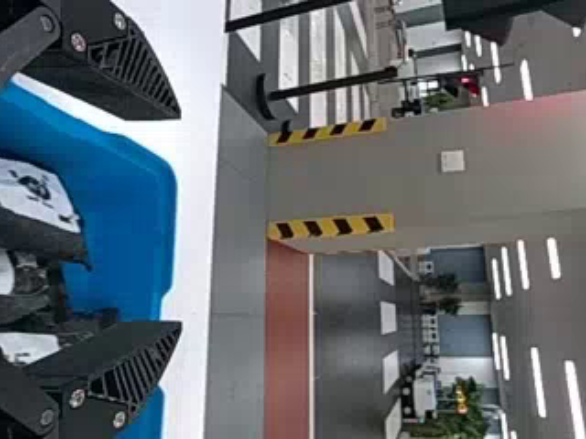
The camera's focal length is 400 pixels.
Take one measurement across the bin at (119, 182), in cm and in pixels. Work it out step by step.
Actual span ≈ 18.1 cm
Edge pixels: (55, 108), (160, 309)
Apparent span = √((160 − 55)² + (309 − 108)²) = 227 px
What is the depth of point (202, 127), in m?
0.570
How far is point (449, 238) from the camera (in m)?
2.633
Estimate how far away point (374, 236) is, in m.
2.533
